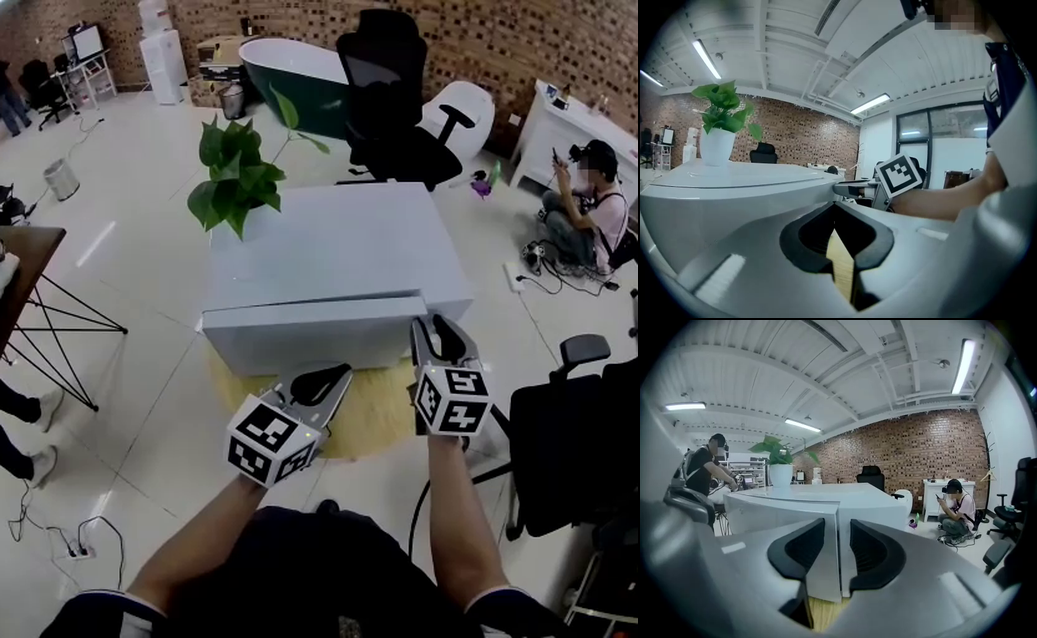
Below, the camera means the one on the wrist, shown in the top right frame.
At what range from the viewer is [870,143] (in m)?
2.94

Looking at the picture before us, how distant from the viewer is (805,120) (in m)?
2.50

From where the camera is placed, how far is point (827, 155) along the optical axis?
2.90 meters

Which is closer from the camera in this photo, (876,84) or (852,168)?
(876,84)

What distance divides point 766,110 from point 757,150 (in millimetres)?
1565

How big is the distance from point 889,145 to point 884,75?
5.641 feet

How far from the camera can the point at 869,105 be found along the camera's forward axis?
6.570 feet

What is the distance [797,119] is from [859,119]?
2.19 metres

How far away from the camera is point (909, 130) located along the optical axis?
7.086 ft

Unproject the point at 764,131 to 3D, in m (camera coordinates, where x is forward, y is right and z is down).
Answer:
(1.997, -1.853, -0.688)

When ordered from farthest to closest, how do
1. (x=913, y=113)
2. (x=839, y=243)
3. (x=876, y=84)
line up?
1. (x=913, y=113)
2. (x=876, y=84)
3. (x=839, y=243)

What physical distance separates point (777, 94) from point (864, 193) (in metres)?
3.11

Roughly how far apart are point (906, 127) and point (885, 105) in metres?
0.94

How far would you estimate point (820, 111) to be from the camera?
8.902 ft

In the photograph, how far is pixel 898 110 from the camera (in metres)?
2.25

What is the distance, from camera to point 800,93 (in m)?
2.39

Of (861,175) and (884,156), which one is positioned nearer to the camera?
(884,156)

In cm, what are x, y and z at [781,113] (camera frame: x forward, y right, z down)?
(217.8, -149.3, -123.3)

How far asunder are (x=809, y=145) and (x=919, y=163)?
294.7cm

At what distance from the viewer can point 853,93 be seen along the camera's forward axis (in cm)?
223.3

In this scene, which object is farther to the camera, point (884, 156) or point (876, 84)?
point (884, 156)

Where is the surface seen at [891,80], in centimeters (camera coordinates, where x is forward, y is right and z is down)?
(155.1, 120.6, -171.2)

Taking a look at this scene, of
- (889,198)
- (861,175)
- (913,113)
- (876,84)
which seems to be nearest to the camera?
(889,198)
